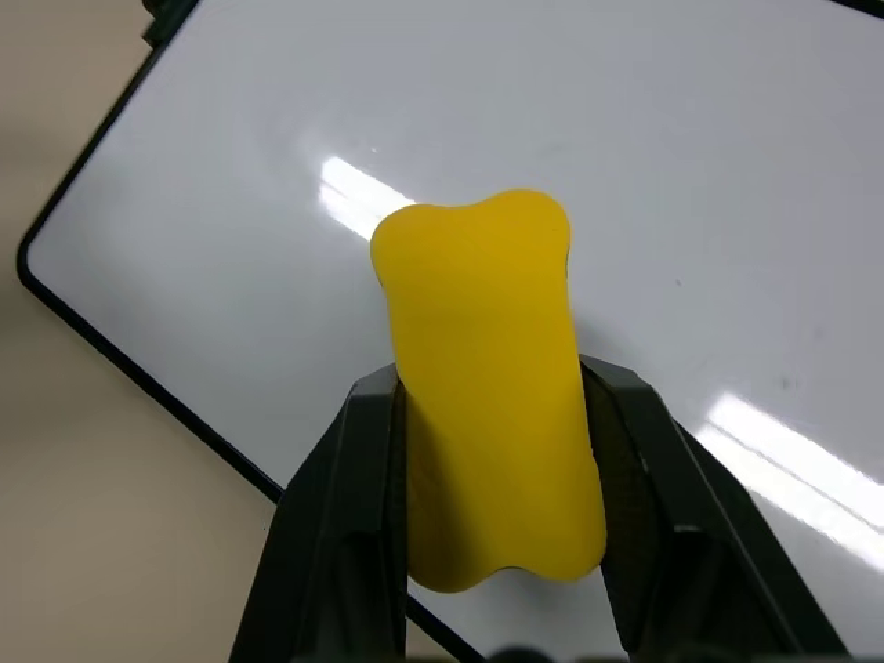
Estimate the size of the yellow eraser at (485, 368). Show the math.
True size ≈ 5.9 cm
Edge pixels: (466, 206), (509, 565)
Size in pixels = √((509 − 466)² + (565 − 206)²) = 362 px
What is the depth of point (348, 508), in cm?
6.3
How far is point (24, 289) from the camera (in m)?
0.18
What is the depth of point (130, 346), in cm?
17.1
